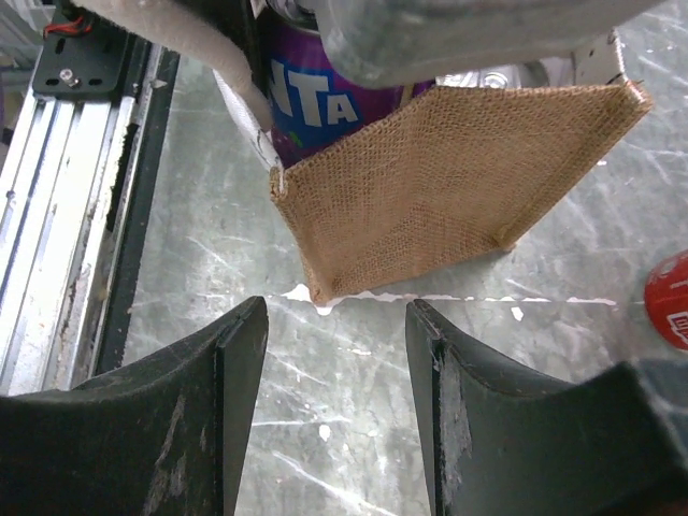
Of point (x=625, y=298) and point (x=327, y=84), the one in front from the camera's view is point (x=327, y=84).
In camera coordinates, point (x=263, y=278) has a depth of 284 millimeters.
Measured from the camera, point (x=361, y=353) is 267 millimeters away.
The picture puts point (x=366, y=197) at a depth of 170 millimeters.
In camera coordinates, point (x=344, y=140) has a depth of 137 millimeters.
